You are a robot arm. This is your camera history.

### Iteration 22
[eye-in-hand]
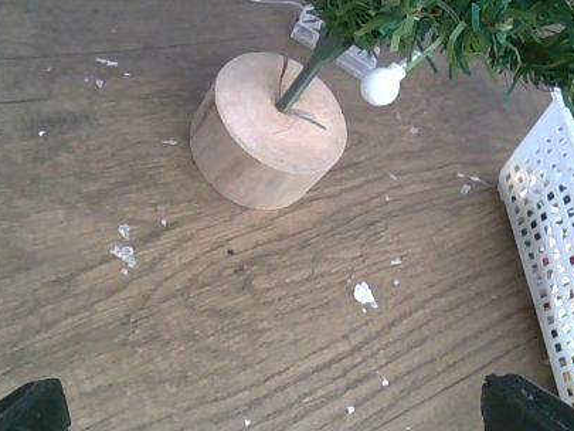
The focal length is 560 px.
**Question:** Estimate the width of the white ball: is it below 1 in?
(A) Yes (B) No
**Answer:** A

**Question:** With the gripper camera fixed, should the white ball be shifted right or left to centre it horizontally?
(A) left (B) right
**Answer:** A


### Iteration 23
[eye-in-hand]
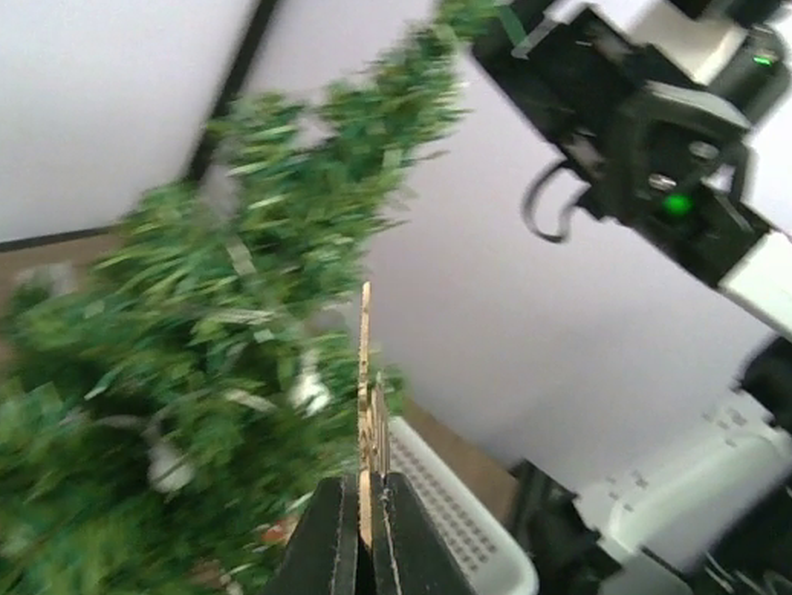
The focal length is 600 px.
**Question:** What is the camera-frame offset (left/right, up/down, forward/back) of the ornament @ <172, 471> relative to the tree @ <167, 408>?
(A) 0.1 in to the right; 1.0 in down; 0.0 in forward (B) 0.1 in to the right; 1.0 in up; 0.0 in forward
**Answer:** A

